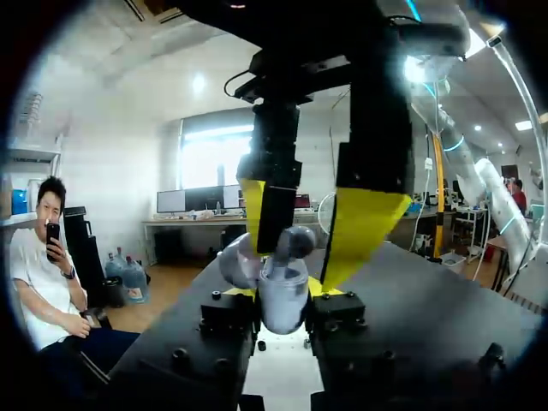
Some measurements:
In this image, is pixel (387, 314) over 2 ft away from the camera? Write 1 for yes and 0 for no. 0
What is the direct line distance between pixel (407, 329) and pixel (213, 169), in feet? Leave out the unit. 10
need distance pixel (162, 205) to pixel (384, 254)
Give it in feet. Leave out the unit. 10
